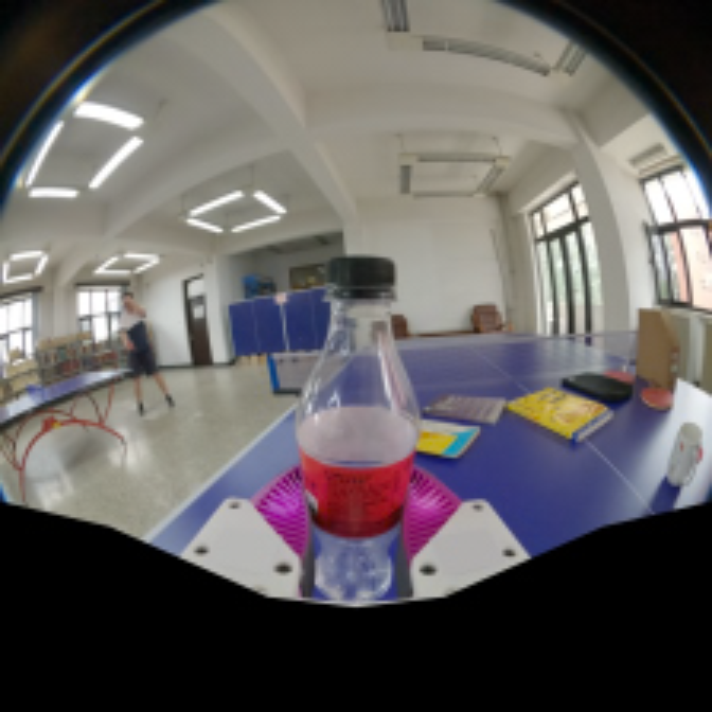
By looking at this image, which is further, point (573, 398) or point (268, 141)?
point (268, 141)

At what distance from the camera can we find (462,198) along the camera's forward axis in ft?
17.61

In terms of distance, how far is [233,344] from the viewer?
6.72 metres

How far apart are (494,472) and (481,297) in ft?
20.19

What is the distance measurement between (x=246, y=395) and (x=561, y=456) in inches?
167.41

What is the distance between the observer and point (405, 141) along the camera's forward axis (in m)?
3.24

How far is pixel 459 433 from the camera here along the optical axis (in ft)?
1.81

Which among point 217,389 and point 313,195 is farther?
point 313,195

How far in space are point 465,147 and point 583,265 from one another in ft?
8.85

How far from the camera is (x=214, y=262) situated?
21.144ft

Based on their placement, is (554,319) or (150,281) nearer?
(554,319)

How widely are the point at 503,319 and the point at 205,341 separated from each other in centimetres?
796.5

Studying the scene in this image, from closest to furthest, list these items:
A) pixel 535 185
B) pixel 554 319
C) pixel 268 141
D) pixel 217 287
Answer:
pixel 268 141 < pixel 535 185 < pixel 554 319 < pixel 217 287

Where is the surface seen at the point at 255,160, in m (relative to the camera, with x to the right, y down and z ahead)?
(-1.563, -3.023, 3.309)

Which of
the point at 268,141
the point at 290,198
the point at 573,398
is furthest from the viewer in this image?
the point at 290,198

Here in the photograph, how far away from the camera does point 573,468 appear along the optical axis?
1.096ft

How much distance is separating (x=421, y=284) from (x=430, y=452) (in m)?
5.85

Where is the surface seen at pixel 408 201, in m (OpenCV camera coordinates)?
(1.182, -3.485, 5.570)

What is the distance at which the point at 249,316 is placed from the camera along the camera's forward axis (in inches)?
254.85

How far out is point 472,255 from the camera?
562.7cm

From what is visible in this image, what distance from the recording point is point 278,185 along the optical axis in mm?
4401

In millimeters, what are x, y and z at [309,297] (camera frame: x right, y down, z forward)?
(-1047, -1303, 6117)

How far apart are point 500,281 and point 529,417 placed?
613.0 centimetres
